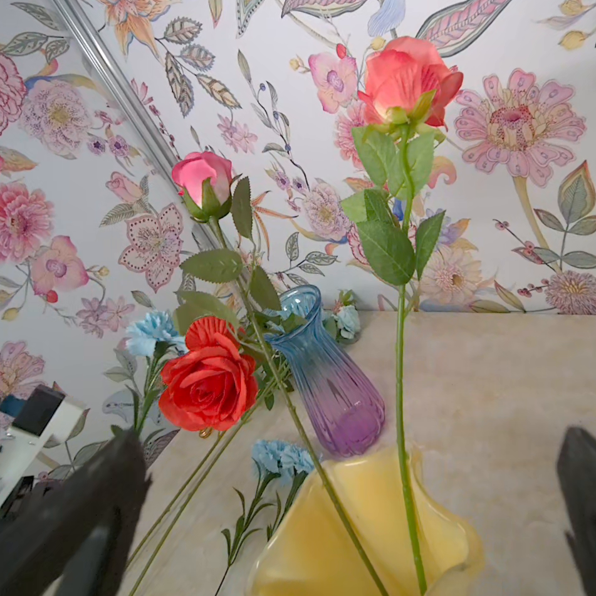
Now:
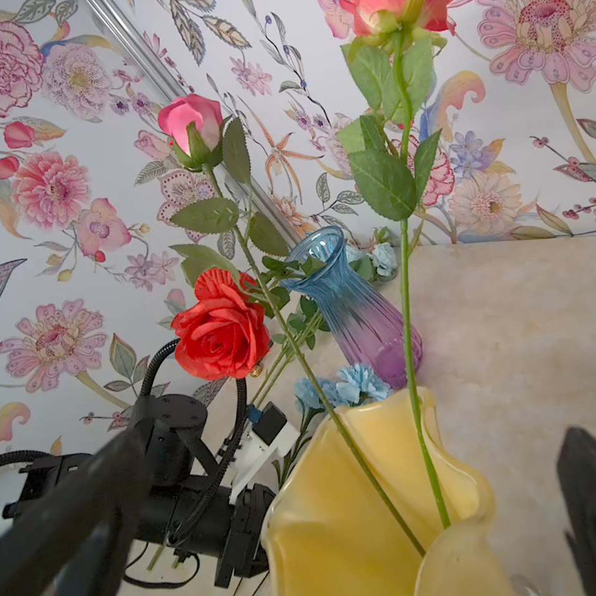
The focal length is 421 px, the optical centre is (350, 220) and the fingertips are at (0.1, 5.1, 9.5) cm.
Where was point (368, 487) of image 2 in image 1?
[348, 545]
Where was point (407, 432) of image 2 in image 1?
[391, 488]
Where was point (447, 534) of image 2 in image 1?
[441, 579]
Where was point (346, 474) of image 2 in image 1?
[328, 531]
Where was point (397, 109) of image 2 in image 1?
[401, 189]
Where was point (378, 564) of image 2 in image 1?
out of view
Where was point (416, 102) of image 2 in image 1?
[418, 184]
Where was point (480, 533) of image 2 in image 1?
[469, 582]
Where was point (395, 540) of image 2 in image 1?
out of view
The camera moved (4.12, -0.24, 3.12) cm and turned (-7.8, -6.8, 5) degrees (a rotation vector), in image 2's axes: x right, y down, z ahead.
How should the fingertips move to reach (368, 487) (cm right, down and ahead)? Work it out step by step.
Same point in image 1: (348, 545)
Lens distortion: small
Corrected for the turn = (348, 545) rotated by (7.8, 6.8, -5) degrees = (420, 461)
Parallax in x = 420 - 368 = 52 px
Pixels from centre = 420 - 350 = 70 px
Depth = (focal length * move right - pixels from centre * move ahead) / parallax = (421 * 4.12 - 70 * 3.12) / 52 = (1734.52 - 218.4) / 52 = 1516.12 / 52 = 29.2 cm
Right of the camera ~ 1.2 cm
Down from the camera ~ 17.3 cm
Offset = (right, down, depth) - fingertips = (1.2, 17.3, 29.2) - (0.1, 5.1, 9.5) = (1.1, 12.2, 19.7) cm
If I closed now, would that point be between the fingertips? no
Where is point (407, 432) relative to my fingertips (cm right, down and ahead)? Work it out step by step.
Same point in image 1: (391, 488)
Lens distortion: small
Corrected for the turn = (391, 488) rotated by (7.8, 6.8, -5) degrees = (457, 412)
Parallax in x = 457 - 407 = 50 px
Pixels from centre = 457 - 350 = 107 px
Depth = (focal length * move right - pixels from centre * move ahead) / parallax = (421 * 4.12 - 107 * 3.12) / 50 = (1734.52 - 333.84) / 50 = 1400.68 / 50 = 28.0 cm
Right of the camera ~ 3.8 cm
Down from the camera ~ 13.2 cm
Offset = (right, down, depth) - fingertips = (3.8, 13.2, 28.0) - (0.1, 5.1, 9.5) = (3.7, 8.1, 18.5) cm
If I closed now, would that point be between the fingertips? no
